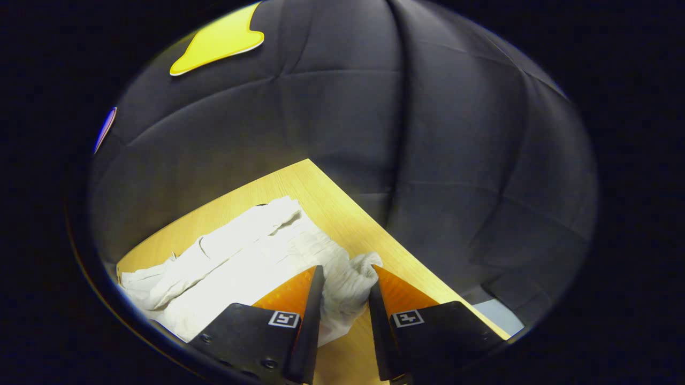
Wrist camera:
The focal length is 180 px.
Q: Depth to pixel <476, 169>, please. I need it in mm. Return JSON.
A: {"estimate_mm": 288}
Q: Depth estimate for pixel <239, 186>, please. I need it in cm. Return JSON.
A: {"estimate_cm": 31.1}
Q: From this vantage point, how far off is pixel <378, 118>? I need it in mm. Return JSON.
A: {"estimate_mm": 327}
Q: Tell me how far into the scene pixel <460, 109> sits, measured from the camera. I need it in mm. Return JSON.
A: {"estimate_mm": 234}
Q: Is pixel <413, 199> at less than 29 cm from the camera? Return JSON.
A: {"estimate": false}
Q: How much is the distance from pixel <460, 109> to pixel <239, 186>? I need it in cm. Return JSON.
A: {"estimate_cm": 48.5}
